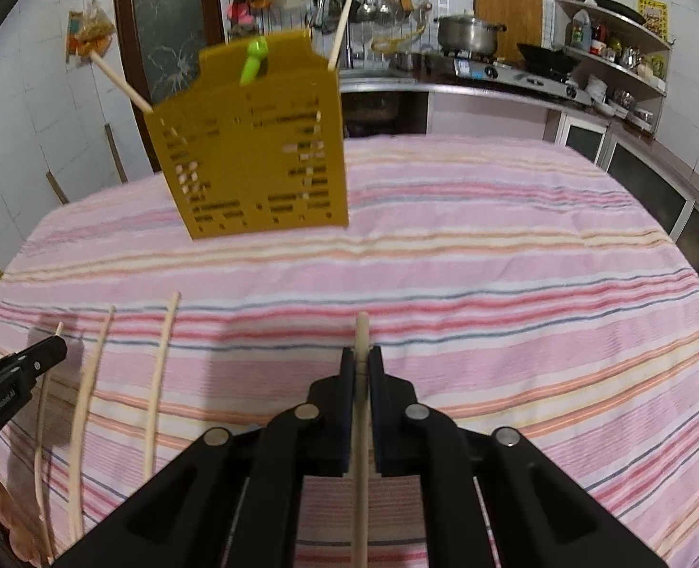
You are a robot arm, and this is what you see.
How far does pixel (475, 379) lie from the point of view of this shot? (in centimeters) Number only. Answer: 14.3
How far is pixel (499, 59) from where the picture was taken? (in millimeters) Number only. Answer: 942
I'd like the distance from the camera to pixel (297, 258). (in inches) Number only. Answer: 8.5
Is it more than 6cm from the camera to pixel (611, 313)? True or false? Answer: true
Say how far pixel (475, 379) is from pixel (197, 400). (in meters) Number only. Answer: 0.156
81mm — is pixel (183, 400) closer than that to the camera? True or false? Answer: false
